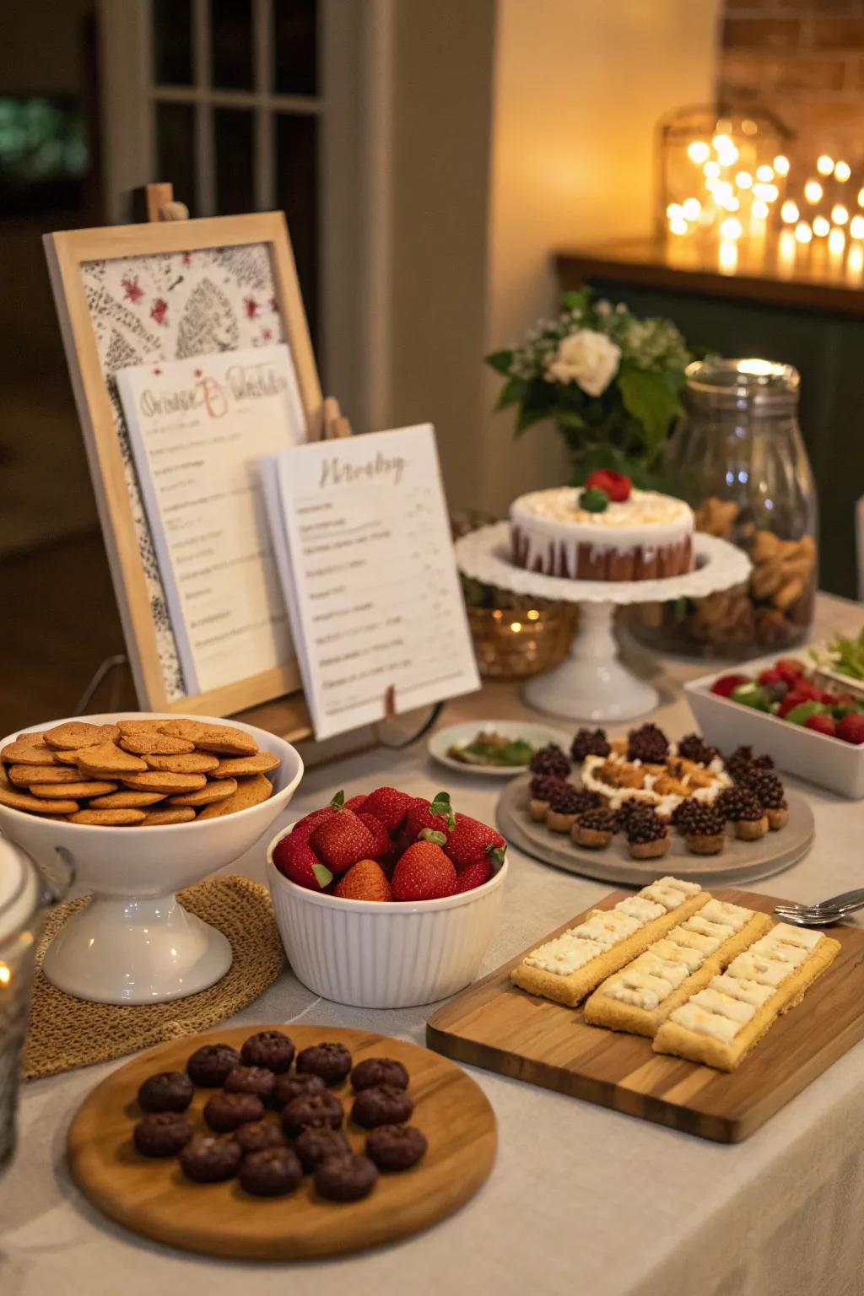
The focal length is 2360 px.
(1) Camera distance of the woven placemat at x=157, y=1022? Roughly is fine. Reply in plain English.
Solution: Roughly 5 feet from the viewpoint.
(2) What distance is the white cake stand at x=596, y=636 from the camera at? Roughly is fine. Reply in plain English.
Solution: Depth: 7 feet.
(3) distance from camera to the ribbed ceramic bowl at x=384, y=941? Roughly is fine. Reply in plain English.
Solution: Roughly 5 feet.
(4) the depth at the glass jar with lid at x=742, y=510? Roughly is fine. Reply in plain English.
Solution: Its depth is about 8 feet.
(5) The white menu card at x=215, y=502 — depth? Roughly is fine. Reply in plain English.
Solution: Depth: 6 feet.
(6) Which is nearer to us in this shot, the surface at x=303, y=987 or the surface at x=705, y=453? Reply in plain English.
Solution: Pretty sure it's the surface at x=303, y=987.
